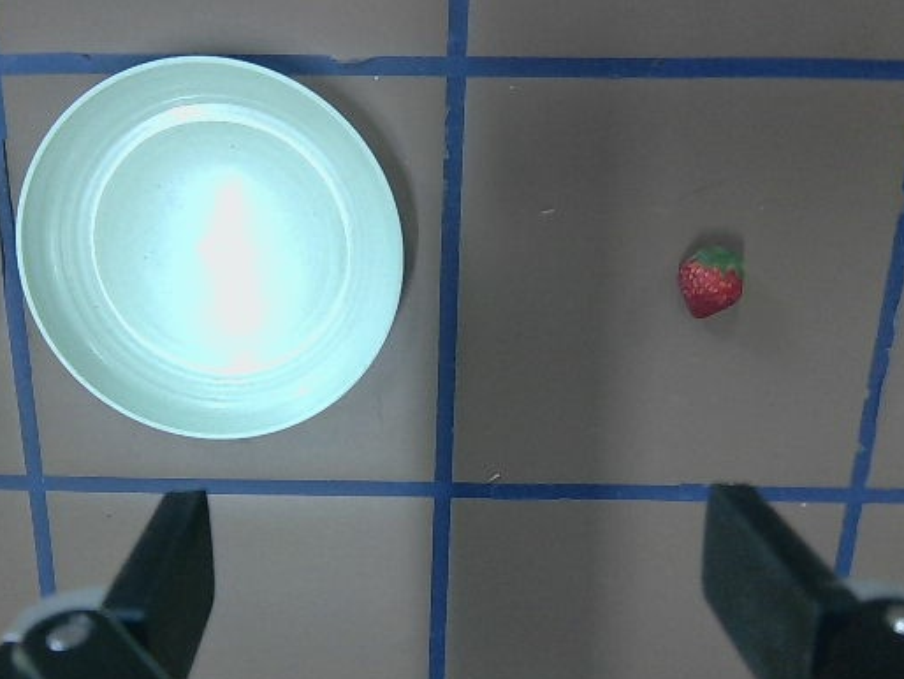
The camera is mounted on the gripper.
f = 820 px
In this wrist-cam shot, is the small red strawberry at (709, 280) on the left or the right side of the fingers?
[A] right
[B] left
[A] right
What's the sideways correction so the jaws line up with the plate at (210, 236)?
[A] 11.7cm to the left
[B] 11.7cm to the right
[A] 11.7cm to the left
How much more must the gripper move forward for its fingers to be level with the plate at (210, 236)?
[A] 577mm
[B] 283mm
[B] 283mm
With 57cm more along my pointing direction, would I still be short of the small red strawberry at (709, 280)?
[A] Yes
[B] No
[B] No
